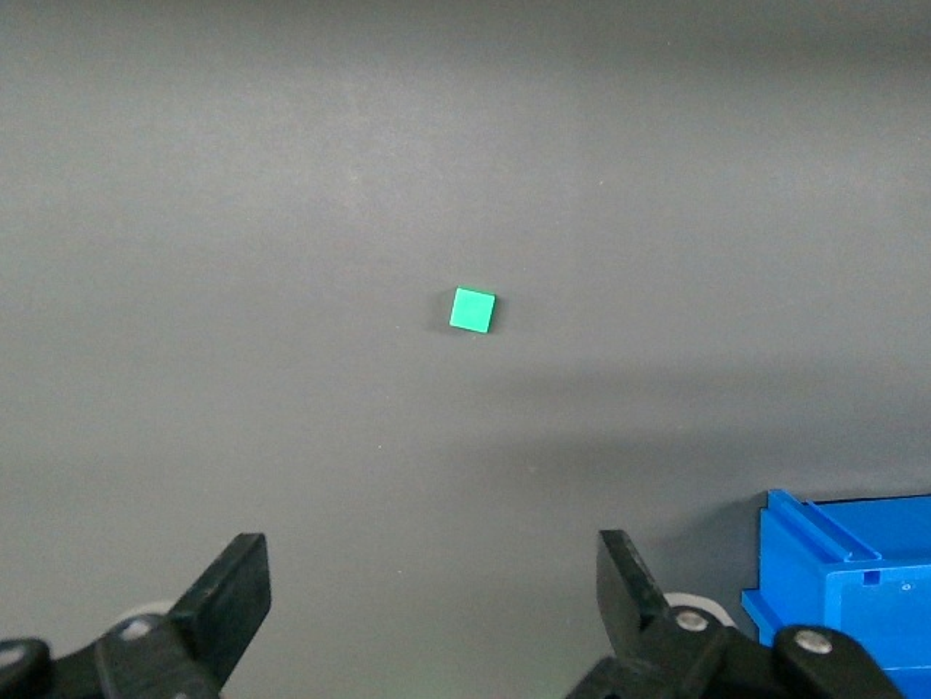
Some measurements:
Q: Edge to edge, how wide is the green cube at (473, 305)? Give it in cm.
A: approximately 3.7 centimetres
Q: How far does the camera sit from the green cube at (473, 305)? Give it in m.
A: approximately 0.534 metres
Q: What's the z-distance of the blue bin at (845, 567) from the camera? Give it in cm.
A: approximately 45.1 centimetres
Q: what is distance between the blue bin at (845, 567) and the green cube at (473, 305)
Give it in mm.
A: approximately 380 millimetres
